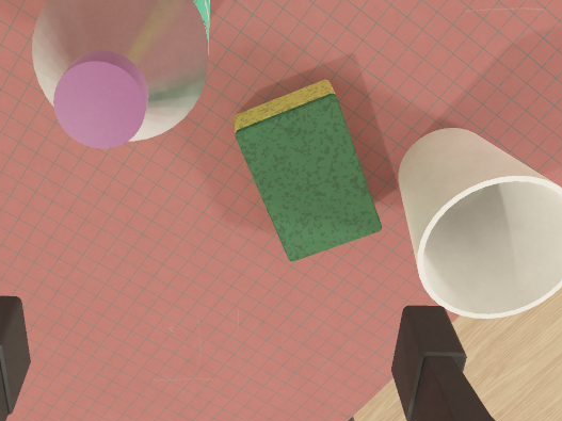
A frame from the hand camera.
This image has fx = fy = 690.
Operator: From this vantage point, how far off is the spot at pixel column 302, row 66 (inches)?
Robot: about 16.2 in
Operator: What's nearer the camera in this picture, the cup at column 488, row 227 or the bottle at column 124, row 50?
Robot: the bottle
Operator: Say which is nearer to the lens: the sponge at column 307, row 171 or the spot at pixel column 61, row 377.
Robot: the sponge at column 307, row 171
